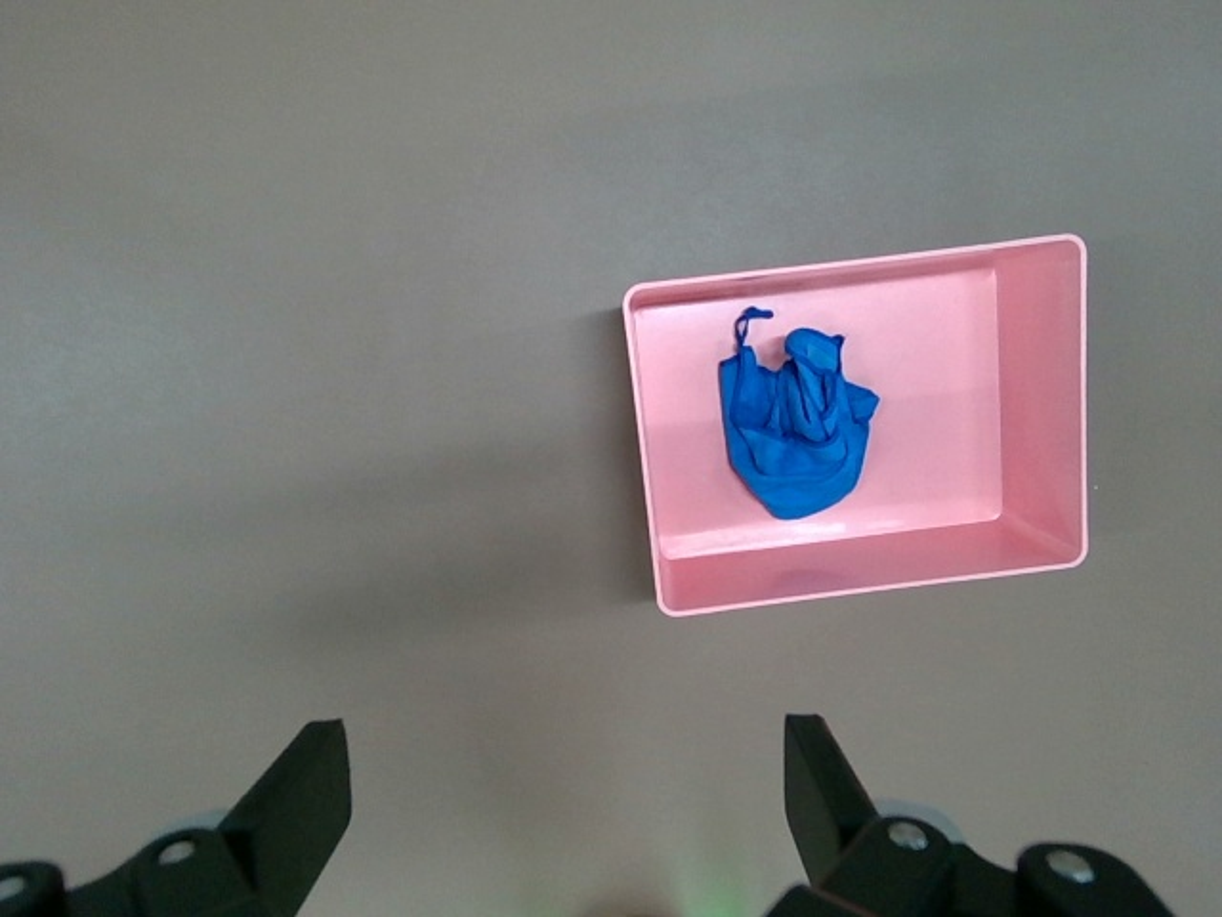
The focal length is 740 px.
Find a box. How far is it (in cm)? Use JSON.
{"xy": [965, 339], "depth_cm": 60.5}
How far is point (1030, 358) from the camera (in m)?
0.569
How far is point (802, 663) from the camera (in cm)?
65.5
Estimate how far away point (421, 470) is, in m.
0.621
